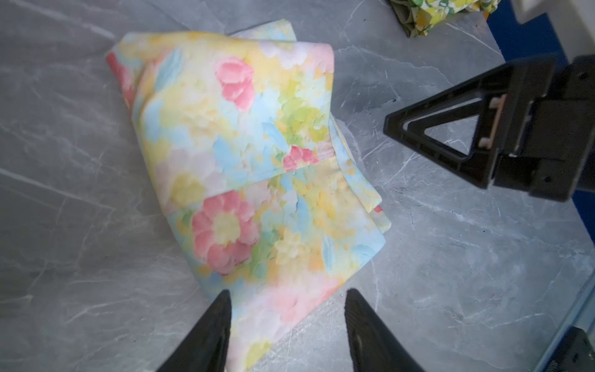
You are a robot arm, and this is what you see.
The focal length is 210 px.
Question: Check whether the end effector's approach axis comes within 3 cm of the cloth at x=269, y=202.
(A) Yes
(B) No
Answer: A

Question: In the approach direction, what's the distance between the fingertips and the cloth at x=269, y=202?
(A) 1 cm
(B) 2 cm
(C) 8 cm
(D) 4 cm
Answer: C

